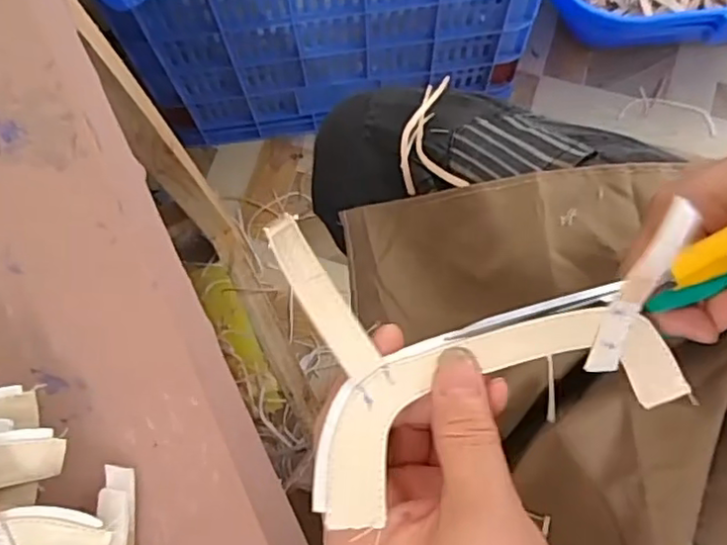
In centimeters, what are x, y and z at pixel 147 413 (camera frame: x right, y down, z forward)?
(-10.4, 6.8, 29.4)

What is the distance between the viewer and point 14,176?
0.327 m

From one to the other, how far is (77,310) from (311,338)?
708 millimetres

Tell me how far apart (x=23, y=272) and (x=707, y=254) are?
31.2 centimetres

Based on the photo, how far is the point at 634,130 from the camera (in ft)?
3.612

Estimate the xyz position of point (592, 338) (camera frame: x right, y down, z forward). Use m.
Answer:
(0.088, 0.026, 0.246)

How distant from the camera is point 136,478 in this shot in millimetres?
285

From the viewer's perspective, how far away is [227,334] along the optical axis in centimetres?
98.8

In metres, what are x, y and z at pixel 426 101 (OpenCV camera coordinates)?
(0.047, -0.130, 0.491)

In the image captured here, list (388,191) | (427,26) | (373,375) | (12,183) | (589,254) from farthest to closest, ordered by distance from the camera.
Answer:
1. (427,26)
2. (388,191)
3. (589,254)
4. (12,183)
5. (373,375)

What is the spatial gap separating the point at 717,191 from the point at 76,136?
0.313 m

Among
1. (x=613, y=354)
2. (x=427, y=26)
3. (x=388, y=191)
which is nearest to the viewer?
(x=613, y=354)

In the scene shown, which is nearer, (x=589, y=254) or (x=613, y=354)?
(x=613, y=354)

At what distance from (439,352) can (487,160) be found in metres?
0.264

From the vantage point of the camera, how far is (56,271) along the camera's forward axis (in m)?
0.313

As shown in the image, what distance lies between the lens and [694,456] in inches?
11.23

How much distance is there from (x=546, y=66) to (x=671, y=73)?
8.11 inches

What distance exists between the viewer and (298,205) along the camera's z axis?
42.37 inches

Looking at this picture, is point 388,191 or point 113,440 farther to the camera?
point 388,191

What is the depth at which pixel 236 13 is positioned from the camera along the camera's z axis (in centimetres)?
82.1

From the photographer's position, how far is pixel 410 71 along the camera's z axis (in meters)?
1.025

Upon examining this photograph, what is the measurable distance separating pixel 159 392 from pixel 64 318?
0.063 metres

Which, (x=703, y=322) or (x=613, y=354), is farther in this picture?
(x=703, y=322)
